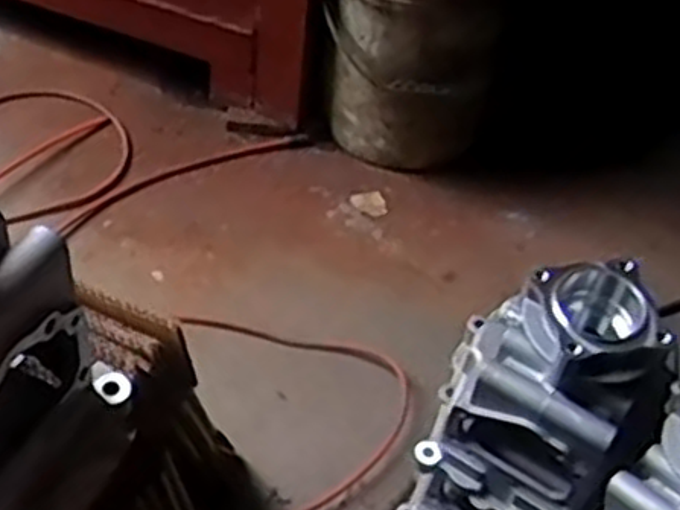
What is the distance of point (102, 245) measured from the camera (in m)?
1.37

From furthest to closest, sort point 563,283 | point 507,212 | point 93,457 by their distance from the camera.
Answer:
1. point 507,212
2. point 563,283
3. point 93,457

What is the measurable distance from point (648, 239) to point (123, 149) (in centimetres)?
84.1

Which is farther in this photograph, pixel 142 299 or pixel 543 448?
pixel 142 299

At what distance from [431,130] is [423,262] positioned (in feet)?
0.75

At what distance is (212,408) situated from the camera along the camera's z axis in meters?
1.24

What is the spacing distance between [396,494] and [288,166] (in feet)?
1.93

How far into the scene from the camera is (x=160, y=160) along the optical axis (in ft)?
5.01

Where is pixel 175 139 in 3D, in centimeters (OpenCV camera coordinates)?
(-27.4, -19.2, 155.8)

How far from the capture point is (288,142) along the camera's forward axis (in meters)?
1.56

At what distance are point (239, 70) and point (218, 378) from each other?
1.768 ft

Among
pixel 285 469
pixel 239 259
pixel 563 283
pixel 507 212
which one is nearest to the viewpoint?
pixel 563 283

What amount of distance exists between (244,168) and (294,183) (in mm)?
87

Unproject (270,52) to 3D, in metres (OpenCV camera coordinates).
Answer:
(-0.112, -0.317, 1.478)

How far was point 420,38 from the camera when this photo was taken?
1379 mm

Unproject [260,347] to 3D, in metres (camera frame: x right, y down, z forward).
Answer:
(-0.107, 0.122, 1.267)

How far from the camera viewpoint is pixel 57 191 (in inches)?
57.02

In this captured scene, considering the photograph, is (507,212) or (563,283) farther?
(507,212)

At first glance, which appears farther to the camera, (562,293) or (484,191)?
(484,191)

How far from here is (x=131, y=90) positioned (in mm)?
1589

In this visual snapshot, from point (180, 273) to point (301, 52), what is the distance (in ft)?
1.28

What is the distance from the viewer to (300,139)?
5.127 feet

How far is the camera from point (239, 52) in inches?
59.39
